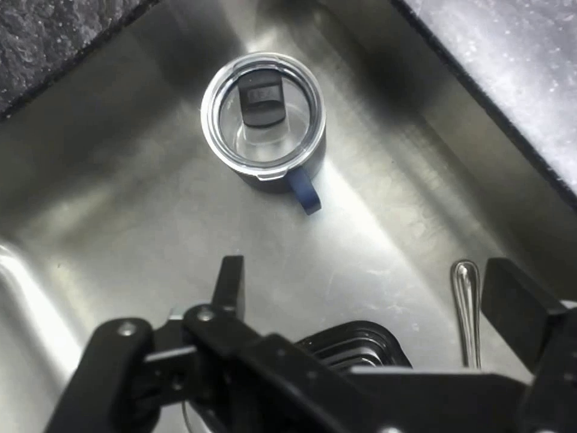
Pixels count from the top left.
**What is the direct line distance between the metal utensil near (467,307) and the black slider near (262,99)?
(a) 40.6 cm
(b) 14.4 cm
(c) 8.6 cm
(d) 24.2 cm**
(d)

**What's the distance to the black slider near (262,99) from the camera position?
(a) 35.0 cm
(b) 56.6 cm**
(a)

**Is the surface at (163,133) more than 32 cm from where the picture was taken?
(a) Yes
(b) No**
(a)

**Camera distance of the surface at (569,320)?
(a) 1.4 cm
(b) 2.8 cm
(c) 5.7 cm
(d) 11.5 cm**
(d)

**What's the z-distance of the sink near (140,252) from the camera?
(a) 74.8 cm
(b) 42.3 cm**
(b)

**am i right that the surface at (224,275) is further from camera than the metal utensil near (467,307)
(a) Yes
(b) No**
(b)

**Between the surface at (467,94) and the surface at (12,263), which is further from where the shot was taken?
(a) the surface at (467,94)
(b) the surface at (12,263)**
(b)

